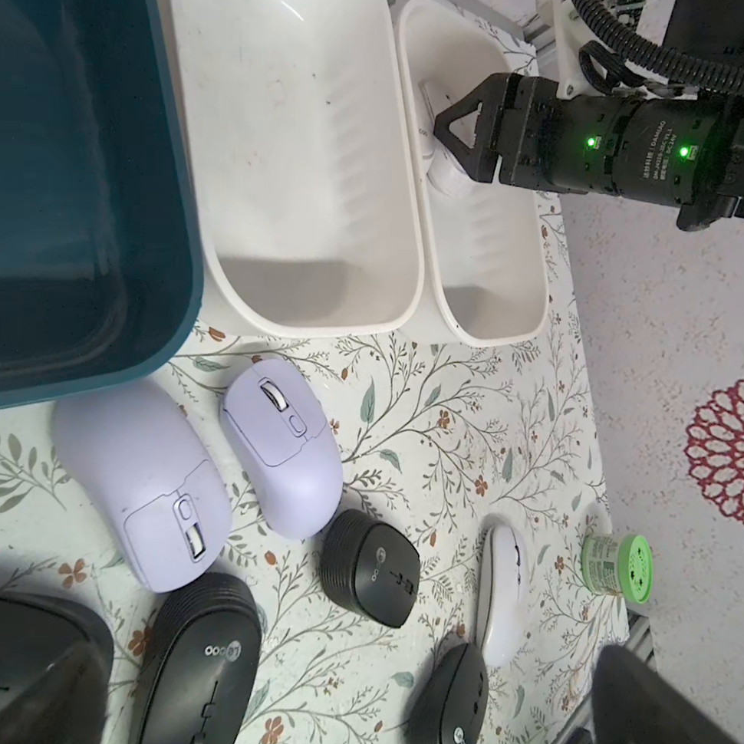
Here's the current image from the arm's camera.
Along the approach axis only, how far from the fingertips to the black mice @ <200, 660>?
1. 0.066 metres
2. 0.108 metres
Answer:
2. 0.108 metres
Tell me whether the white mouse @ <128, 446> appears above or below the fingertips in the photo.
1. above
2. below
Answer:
1. above
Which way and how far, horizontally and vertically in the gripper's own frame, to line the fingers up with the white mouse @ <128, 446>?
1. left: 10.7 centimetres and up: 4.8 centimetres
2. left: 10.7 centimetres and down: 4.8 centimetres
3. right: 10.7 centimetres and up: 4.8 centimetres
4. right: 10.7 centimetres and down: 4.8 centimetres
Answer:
2. left: 10.7 centimetres and down: 4.8 centimetres
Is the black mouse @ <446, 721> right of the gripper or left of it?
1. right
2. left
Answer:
1. right
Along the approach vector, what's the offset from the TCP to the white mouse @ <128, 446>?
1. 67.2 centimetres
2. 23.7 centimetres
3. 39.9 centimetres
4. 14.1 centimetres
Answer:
4. 14.1 centimetres
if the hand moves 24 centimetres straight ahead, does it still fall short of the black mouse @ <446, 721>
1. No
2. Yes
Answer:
1. No
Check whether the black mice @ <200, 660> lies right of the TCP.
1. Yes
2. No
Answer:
2. No
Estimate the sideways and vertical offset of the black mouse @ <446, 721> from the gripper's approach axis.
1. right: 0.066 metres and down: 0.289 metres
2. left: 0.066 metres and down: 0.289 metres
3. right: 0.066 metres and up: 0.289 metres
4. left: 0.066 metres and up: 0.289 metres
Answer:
1. right: 0.066 metres and down: 0.289 metres
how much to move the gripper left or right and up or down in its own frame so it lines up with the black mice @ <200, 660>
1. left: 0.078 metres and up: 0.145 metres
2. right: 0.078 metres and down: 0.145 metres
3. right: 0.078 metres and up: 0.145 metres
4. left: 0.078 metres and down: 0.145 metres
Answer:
4. left: 0.078 metres and down: 0.145 metres
